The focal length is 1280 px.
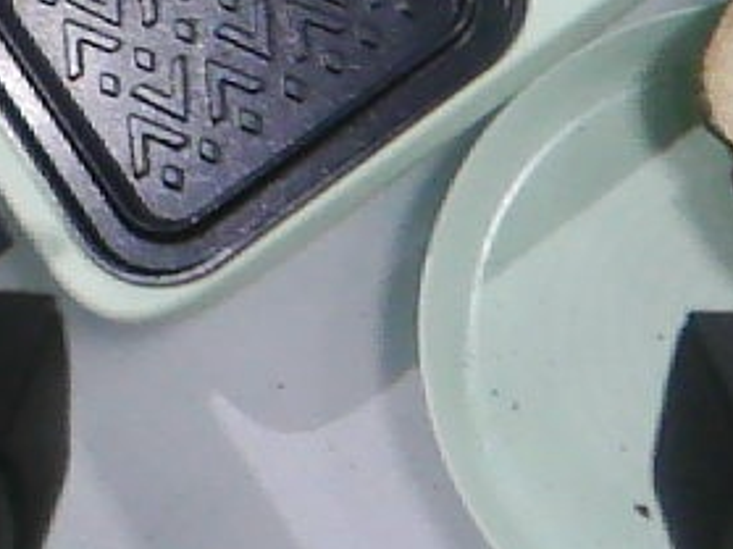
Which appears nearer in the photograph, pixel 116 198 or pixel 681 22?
pixel 116 198

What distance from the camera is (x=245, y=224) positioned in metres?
0.329

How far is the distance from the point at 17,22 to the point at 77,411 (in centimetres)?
11.6

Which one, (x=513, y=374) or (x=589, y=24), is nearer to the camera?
(x=589, y=24)

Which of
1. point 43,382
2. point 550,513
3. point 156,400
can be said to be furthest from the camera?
point 156,400

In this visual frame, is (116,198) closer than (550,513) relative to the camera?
Yes

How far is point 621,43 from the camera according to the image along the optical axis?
36.2 centimetres

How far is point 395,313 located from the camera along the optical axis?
379 millimetres

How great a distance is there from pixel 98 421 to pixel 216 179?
3.69 inches

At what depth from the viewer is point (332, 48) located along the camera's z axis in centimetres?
33.6

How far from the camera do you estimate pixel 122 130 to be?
341 millimetres

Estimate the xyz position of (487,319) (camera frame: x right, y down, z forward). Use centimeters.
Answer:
(3.4, 1.2, 37.0)

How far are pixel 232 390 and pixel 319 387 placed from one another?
0.084 feet

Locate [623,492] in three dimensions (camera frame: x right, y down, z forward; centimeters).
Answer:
(6.9, 5.8, 35.9)

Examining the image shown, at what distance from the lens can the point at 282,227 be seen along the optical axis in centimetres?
32.7

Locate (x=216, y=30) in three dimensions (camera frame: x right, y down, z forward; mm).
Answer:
(-41, -66, 342)

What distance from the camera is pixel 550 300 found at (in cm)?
36.9

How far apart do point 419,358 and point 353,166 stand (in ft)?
0.240

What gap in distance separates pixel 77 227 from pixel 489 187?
0.115m

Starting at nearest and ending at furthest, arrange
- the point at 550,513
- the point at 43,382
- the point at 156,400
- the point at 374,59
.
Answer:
the point at 43,382
the point at 374,59
the point at 550,513
the point at 156,400

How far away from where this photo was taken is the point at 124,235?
0.334 m

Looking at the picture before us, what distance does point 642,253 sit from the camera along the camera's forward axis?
36.8 cm
